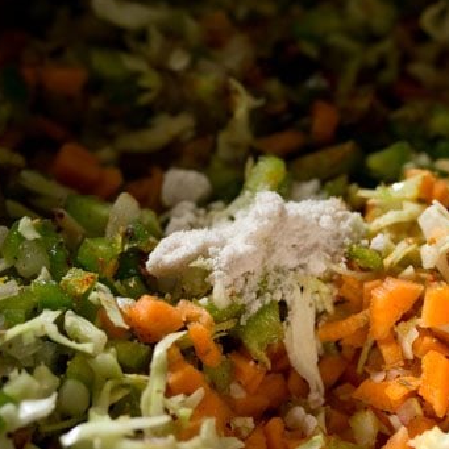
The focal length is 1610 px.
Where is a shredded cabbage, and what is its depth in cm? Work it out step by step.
Pixel: (303, 340)
Endpoints: (294, 283), (315, 406)
Size in the image = sqrt((315 - 294)**2 + (406 - 283)**2) = 125 px
Real size ~ 2.4 cm
Distance = focal length * real size / size in the image = 1610 * 2.4 / 125 = 30.9 cm
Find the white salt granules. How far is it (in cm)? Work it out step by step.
Pixel: (262, 246)
Endpoints: (149, 270), (362, 225)
Size in the image = sqrt((362 - 149)**2 + (270 - 225)**2) = 218 px
Real size ~ 4.3 cm
Distance = focal length * real size / size in the image = 1610 * 4.3 / 218 = 31.8 cm
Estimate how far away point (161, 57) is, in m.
0.37
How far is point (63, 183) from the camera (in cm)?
35.4
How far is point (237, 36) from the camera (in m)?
0.38
